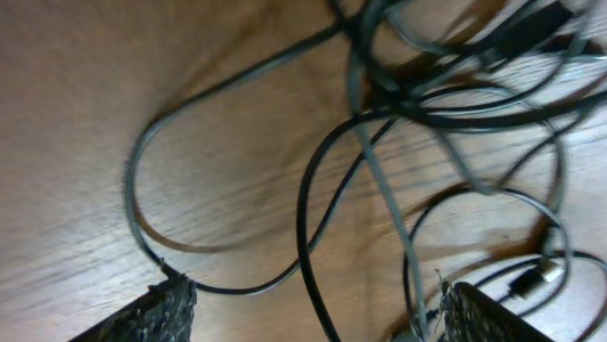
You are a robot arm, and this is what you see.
1. Pixel <162, 225> — depth? Give it in cm.
19.0
2. Is pixel <107, 241> set back farther from the camera than pixel <27, 0>?
yes
3. What's the camera-distance offset of pixel <240, 292> beyond pixel <99, 139>? Give it in cm.
5.7
4. How far does the camera sit from pixel <141, 216>? Give it in cm.
18.6
5. Depth to pixel <287, 220>, please. Give it in cm.
19.5
6. In the actual world, pixel <287, 220> is how far from pixel <99, 139>? Give it in cm.
9.4
7. What distance is there between pixel <240, 292> and pixel <107, 241>? Give it in cm.
7.7
